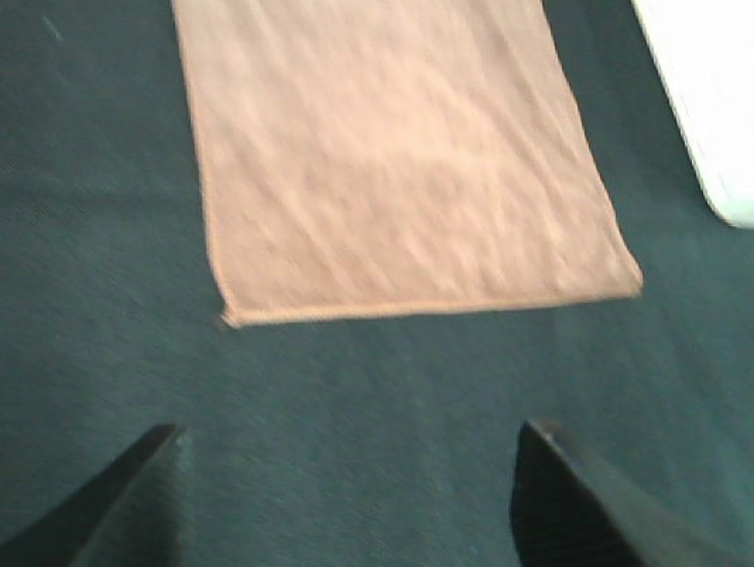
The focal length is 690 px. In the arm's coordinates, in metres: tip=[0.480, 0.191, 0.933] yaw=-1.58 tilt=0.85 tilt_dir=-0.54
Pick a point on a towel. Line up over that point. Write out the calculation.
Towel: at (384, 152)
Where the gripper would land: (87, 511)
Offset right in the picture ≈ 0.155 m
Offset up in the picture ≈ 0.224 m
Picture right, in the arm's axes = (cos(yaw), sin(yaw)) = (cos(-1.58), sin(-1.58)) = (-0.009, -1.000)
Picture up, in the arm's axes = (-sin(yaw), cos(yaw)) = (1.000, -0.009)
Move = offset right × picture right + offset up × picture up = 0.155 × (-0.009, -1.000) + 0.224 × (1.000, -0.009) = (0.223, -0.157) m
Target = tip + move = (0.480, 0.191) + (0.223, -0.157) = (0.703, 0.034) m
Length of the move = √(0.223² + (-0.157)²) = 0.273 m
Lined up before moving (within 0.02 m)? 0.273 ≥ 0.02, so no
